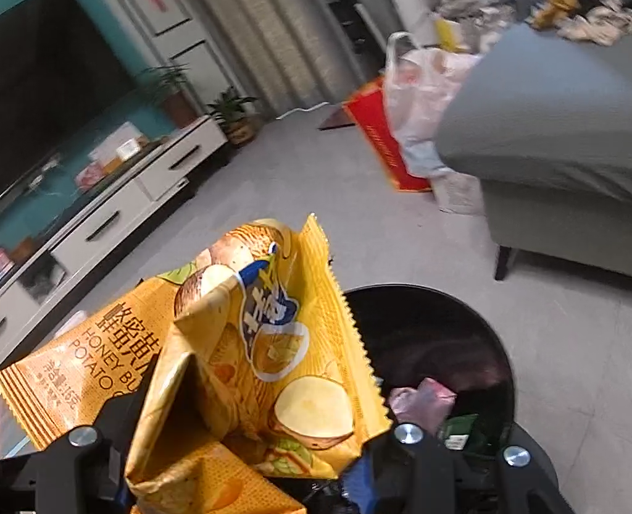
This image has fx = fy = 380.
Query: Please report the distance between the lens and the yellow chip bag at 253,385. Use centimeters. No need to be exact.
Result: 10 cm
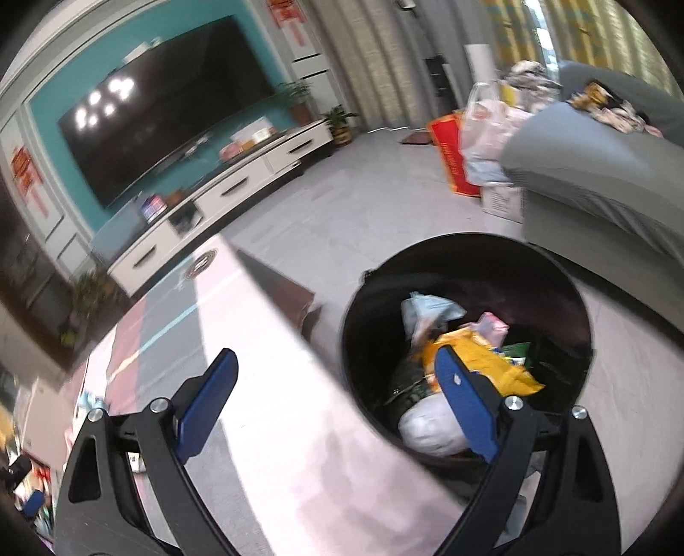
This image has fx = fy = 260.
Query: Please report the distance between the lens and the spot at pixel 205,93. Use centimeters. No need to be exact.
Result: 153 cm
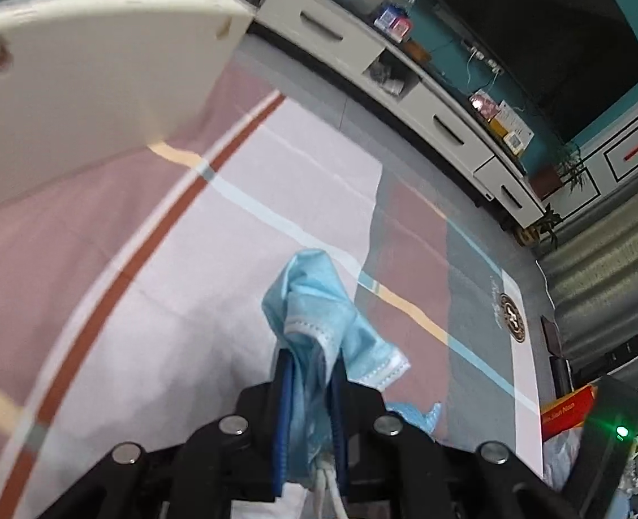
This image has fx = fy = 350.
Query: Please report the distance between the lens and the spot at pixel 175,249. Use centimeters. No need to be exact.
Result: 20 cm
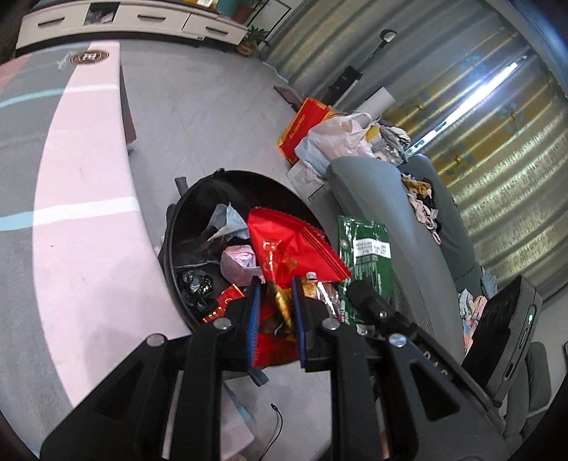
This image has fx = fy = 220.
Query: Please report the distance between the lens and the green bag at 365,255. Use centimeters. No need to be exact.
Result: 17 cm
